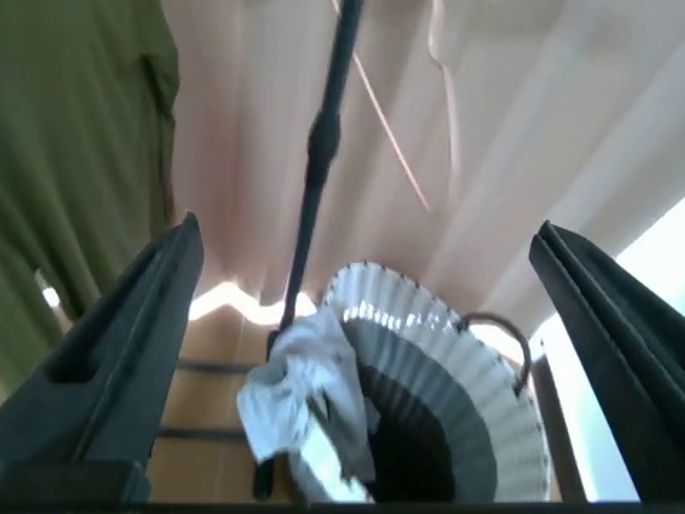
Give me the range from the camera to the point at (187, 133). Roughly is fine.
roughly 79 centimetres
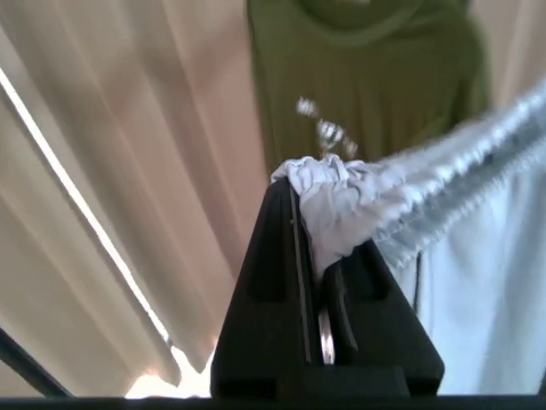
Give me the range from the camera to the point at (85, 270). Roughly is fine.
roughly 76 centimetres
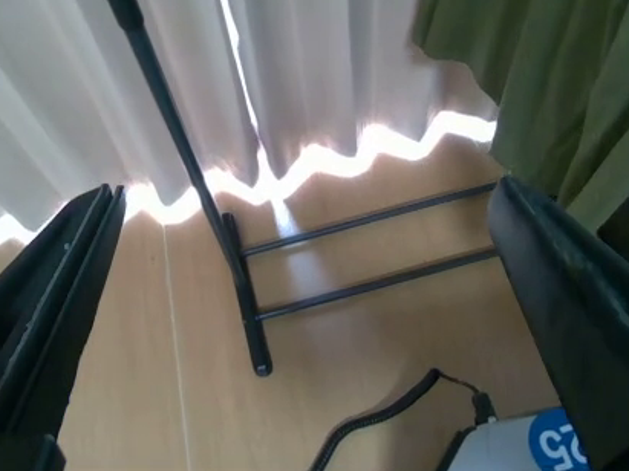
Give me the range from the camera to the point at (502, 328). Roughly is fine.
roughly 110 centimetres
